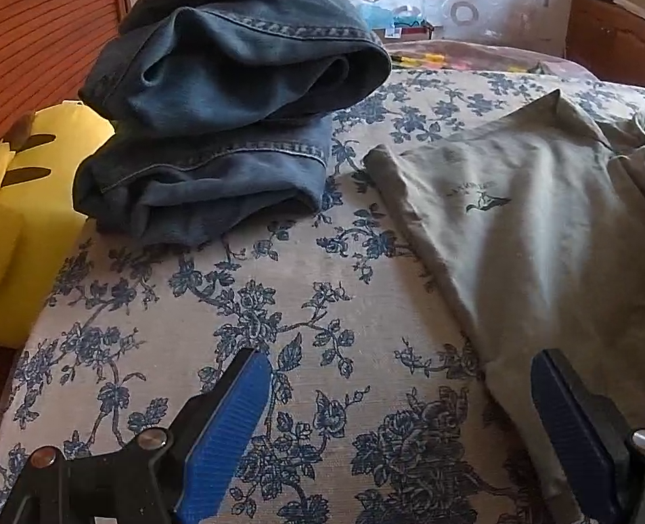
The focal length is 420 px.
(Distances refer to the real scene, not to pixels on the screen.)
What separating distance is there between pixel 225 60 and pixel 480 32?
6.882 feet

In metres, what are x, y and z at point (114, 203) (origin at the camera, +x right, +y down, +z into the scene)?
(-0.114, -0.030, 0.205)

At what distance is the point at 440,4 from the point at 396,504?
217.2cm

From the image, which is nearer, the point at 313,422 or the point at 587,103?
the point at 313,422

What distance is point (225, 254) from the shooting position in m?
0.228

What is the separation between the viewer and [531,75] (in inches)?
16.01

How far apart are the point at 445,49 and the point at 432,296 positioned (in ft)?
4.408

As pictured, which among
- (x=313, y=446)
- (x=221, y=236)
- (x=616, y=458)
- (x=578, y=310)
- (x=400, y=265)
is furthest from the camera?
(x=221, y=236)

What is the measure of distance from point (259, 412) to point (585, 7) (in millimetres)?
2366

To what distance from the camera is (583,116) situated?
283 mm

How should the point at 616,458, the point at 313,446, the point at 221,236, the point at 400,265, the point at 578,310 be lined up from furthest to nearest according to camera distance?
the point at 221,236, the point at 400,265, the point at 578,310, the point at 313,446, the point at 616,458

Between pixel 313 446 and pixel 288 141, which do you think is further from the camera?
pixel 288 141

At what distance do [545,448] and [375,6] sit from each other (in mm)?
2104

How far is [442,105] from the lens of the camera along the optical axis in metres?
0.345

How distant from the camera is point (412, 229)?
0.729ft

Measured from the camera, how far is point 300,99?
226 millimetres

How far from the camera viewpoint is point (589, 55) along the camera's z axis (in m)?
1.603

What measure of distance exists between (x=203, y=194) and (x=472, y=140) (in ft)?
0.668

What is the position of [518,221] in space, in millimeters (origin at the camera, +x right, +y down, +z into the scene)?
(110, -23, 218)

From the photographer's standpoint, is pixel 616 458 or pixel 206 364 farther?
pixel 206 364

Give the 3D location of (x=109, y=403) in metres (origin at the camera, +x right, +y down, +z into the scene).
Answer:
(-0.099, 0.063, 0.165)

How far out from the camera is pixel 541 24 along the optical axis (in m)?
1.716

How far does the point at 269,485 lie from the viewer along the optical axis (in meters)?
0.138
